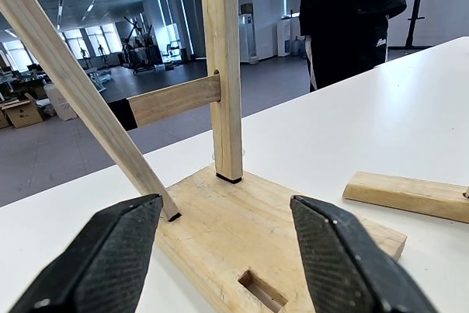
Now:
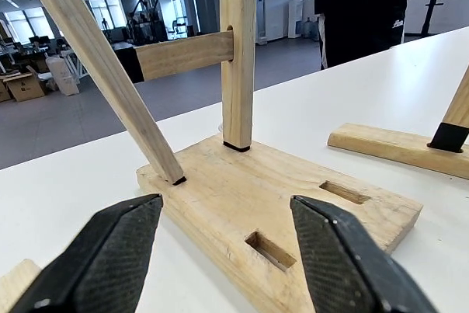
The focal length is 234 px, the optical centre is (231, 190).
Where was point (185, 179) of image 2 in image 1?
[179, 214]
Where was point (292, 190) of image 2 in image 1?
[282, 224]
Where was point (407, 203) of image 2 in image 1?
[392, 234]
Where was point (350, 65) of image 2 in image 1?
[338, 87]
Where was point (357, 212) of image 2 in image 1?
hidden
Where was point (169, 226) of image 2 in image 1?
[166, 263]
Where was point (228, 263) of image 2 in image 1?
[222, 305]
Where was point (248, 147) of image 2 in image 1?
[240, 179]
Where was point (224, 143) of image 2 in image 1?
[217, 174]
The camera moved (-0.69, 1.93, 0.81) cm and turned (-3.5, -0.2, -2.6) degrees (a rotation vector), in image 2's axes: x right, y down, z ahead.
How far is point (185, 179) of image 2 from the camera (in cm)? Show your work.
Match in image 1: (179, 214)
Lens distortion: small
Without the rotation = (179, 214) rotated by (3.5, 0.2, 2.6) degrees = (179, 197)
Parallax in y = 197 − 179 = 18 px
Pixels from centre = 197 − 190 = 7 px
Depth = (focal length × move down − pixels from centre × move ahead) ÷ parallax = (234 × 1.93 − 7 × 0.81) ÷ 18 = (451.62 − 5.67) ÷ 18 = 445.95 ÷ 18 = 24.8 cm
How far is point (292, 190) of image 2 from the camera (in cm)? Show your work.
Match in image 1: (282, 224)
Lens distortion: small
Without the rotation = (282, 224) rotated by (3.5, 0.2, 2.6) degrees = (281, 212)
Parallax in y = 212 − 190 = 22 px
Pixels from centre = 212 − 190 = 22 px
Depth = (focal length × move down − pixels from centre × move ahead) ÷ parallax = (234 × 1.93 − 22 × 0.81) ÷ 22 = (451.62 − 17.82) ÷ 22 = 433.8 ÷ 22 = 19.7 cm
